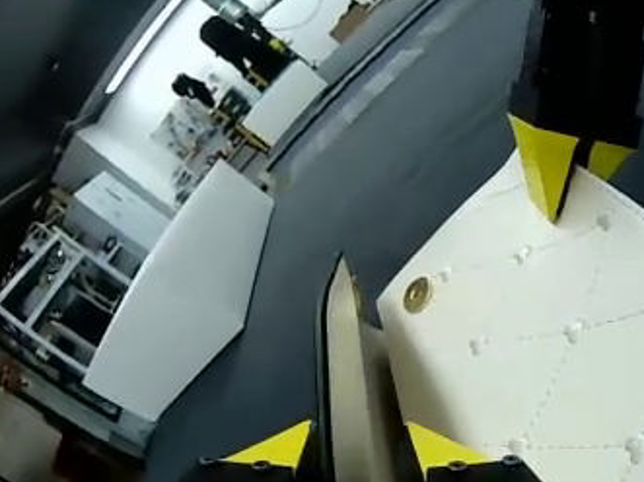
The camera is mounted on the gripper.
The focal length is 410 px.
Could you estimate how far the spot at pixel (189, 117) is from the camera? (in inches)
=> Roughly 208.7 inches
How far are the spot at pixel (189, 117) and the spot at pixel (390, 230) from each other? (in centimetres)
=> Roughly 554.9 centimetres
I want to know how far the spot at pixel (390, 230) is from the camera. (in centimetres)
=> Roughly 36.7 centimetres
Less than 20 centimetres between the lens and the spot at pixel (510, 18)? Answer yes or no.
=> No
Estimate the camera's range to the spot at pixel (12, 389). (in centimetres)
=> Roughly 235.3 centimetres
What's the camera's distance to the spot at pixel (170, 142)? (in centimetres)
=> Roughly 544.1 centimetres
